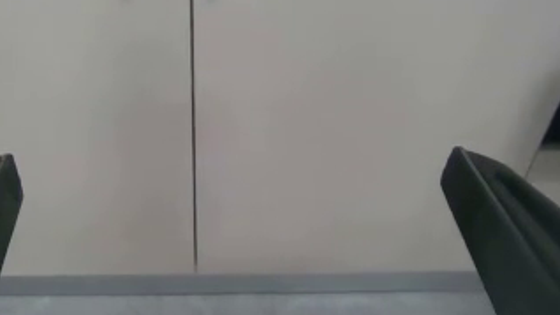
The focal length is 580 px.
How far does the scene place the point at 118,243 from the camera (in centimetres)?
75.6

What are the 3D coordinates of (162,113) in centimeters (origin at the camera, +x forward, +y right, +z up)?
(63.5, -13.4, 5.0)

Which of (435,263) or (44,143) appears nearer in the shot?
(44,143)

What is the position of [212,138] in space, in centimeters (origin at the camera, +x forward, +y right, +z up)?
(66.8, -8.2, 2.2)

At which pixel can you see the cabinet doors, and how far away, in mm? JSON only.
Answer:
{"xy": [194, 50], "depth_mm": 592}

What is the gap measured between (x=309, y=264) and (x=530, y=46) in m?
0.395

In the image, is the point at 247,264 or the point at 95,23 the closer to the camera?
the point at 95,23

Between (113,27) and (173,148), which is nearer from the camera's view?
(113,27)

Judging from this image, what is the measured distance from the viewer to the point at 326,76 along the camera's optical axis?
25.01 inches

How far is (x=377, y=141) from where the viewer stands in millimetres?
703

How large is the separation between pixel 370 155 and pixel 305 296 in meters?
0.322

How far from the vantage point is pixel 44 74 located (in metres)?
0.580

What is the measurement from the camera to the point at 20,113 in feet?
1.977

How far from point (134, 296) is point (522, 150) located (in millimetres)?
591

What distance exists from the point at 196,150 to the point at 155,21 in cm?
17.0

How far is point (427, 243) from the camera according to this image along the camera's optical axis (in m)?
0.833

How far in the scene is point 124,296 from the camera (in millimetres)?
885

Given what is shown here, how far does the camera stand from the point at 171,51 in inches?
23.18
